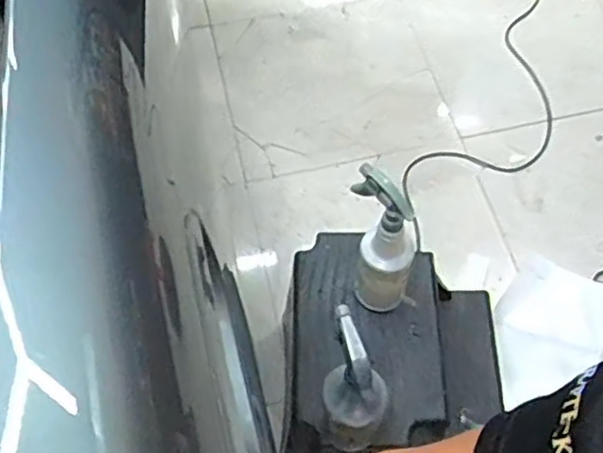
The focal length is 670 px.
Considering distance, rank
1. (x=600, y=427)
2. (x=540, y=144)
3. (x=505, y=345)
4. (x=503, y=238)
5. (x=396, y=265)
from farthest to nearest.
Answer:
(x=540, y=144) → (x=503, y=238) → (x=505, y=345) → (x=396, y=265) → (x=600, y=427)

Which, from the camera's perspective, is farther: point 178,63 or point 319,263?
point 178,63

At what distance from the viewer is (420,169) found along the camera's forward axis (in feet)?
6.139

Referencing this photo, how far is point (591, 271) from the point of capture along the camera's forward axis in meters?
1.713

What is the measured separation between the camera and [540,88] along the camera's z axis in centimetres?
211.6

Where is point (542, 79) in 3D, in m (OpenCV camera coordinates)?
(0.775, -0.472, 2.139)

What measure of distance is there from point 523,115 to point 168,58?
1.070m

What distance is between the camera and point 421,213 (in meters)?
1.794

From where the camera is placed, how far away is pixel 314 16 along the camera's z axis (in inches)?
90.74

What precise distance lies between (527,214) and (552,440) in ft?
5.314

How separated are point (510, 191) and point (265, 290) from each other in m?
0.735

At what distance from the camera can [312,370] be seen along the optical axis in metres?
1.112

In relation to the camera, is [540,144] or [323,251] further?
[540,144]

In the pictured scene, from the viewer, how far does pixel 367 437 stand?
41.34 inches

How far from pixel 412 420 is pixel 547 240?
87.7 centimetres

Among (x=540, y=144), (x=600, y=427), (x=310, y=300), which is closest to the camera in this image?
(x=600, y=427)

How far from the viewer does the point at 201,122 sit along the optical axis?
1.897 metres

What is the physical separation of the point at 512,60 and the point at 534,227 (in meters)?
0.703

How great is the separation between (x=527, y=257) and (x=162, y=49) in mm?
1144

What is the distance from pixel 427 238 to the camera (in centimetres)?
174.9

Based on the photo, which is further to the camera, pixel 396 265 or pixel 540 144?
pixel 540 144

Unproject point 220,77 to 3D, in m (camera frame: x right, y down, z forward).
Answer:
(-0.249, -0.460, 2.065)

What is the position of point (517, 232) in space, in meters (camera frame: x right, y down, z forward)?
(0.577, 0.017, 1.770)
